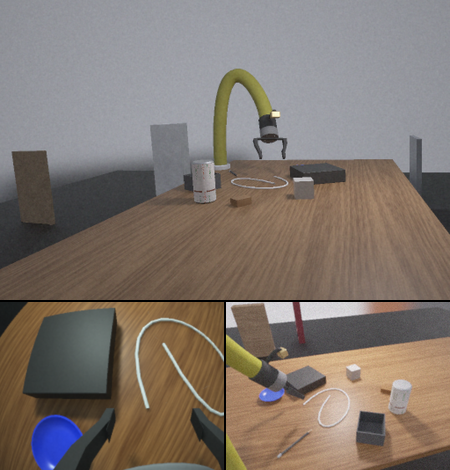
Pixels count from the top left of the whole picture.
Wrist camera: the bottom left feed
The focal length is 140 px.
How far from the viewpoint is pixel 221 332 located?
0.783 ft

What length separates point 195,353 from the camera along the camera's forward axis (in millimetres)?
233

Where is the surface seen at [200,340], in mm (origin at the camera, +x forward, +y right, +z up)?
(239, 170, 94)

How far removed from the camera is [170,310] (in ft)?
0.88

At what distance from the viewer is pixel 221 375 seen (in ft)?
0.70

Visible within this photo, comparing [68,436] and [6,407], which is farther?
[6,407]

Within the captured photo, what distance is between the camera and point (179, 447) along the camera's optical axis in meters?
0.19

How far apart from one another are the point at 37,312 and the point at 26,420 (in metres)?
0.27

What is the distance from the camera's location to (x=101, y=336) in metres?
0.22

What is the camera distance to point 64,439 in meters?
0.22

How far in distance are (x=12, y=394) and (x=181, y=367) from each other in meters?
0.34

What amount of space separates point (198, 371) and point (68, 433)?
0.25 metres

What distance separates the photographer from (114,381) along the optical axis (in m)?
0.24

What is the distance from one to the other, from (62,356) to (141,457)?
0.647 feet

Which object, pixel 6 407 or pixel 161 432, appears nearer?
pixel 161 432

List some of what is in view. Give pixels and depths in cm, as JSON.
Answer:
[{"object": "bowl", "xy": [53, 441], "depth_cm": 22.2}, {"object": "box", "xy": [73, 356], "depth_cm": 21.4}]

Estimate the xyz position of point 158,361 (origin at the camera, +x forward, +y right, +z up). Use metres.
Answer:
(0.238, 0.079, 0.043)
